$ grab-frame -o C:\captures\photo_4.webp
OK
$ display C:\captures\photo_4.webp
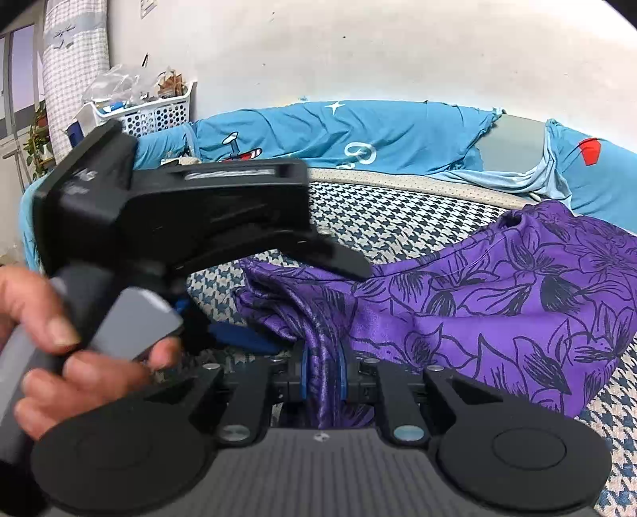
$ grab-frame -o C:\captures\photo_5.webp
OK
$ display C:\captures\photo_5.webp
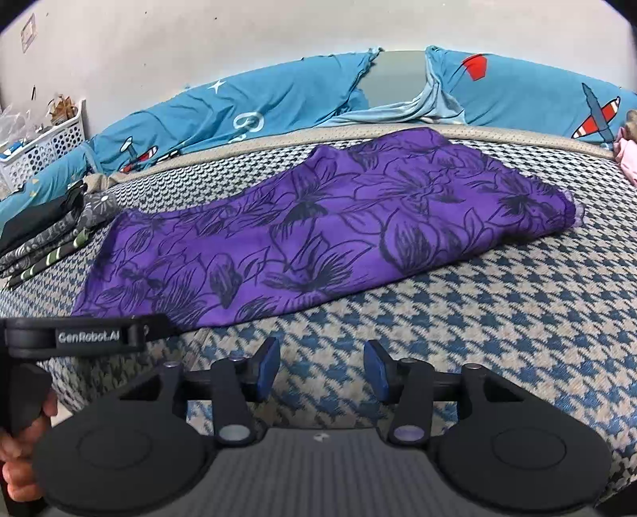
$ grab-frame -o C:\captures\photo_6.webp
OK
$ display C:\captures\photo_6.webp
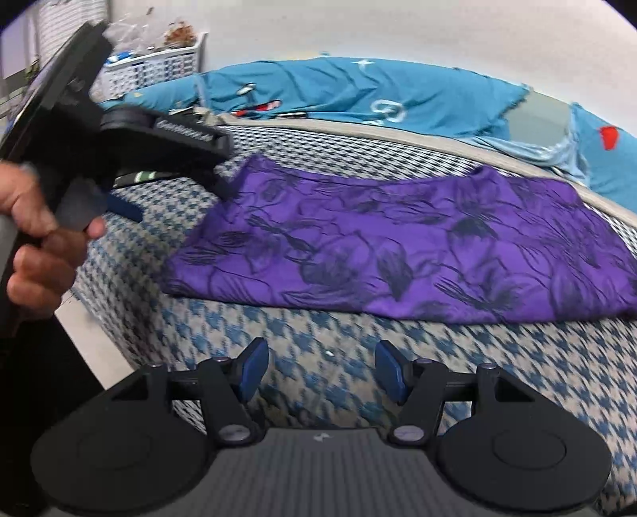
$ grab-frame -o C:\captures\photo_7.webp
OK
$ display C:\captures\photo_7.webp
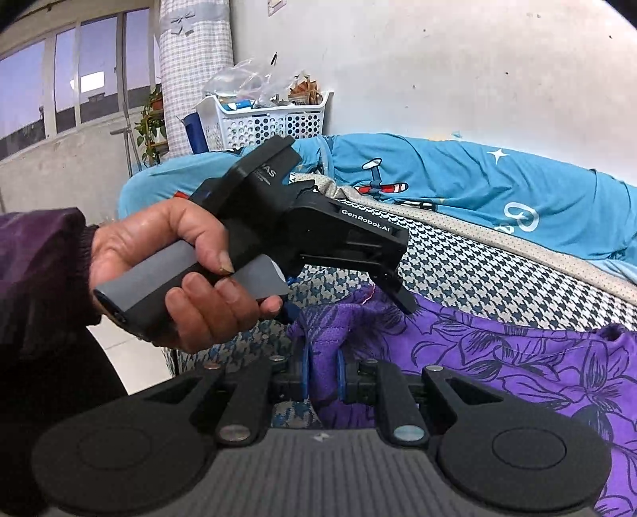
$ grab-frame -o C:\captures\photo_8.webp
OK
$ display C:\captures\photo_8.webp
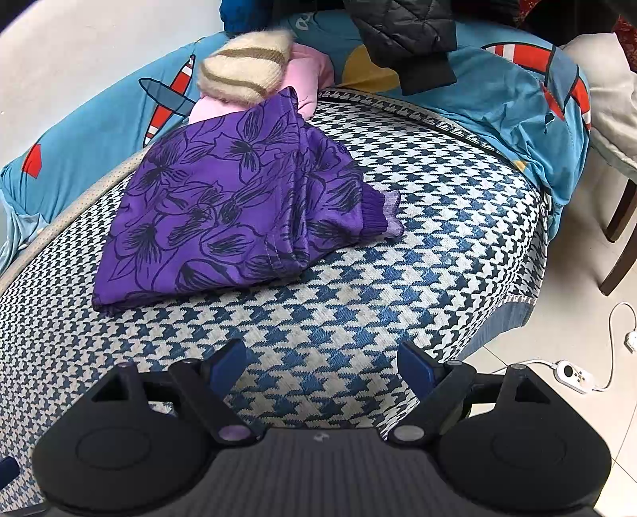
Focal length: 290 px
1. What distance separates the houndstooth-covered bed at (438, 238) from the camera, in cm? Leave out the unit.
24.4
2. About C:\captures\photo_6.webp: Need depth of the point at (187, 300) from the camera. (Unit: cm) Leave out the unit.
24.1
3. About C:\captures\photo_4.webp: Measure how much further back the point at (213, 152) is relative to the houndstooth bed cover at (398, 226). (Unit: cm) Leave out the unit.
41.2
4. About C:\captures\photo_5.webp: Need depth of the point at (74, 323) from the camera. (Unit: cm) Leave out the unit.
10.7
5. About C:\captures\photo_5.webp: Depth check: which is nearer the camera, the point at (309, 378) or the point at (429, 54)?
point at (309, 378)
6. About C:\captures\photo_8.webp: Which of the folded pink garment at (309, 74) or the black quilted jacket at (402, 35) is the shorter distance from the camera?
black quilted jacket
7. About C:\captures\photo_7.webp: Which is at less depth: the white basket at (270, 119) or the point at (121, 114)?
white basket at (270, 119)
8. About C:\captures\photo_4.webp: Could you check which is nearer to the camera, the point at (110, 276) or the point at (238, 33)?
point at (110, 276)
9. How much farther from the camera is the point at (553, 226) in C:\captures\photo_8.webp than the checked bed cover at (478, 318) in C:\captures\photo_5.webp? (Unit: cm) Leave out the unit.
12.1
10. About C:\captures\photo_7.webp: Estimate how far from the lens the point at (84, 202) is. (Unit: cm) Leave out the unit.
190.1
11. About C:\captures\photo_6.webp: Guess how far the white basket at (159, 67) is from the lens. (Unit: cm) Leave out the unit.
65.1
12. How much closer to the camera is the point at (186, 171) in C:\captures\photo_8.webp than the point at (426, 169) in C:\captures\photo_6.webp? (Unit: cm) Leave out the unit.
13.6
